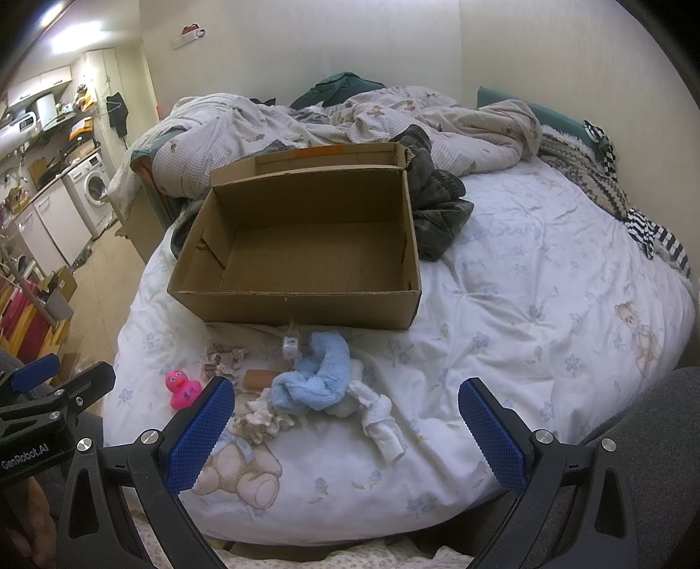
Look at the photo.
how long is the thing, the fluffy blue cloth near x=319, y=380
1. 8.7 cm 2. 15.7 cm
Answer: 1
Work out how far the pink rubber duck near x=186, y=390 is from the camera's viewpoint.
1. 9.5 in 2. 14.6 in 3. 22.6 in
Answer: 1
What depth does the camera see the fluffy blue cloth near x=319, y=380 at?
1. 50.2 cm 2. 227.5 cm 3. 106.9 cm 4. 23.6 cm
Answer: 4
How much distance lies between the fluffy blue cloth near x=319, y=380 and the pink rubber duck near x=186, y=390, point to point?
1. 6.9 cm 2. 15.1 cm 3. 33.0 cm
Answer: 2
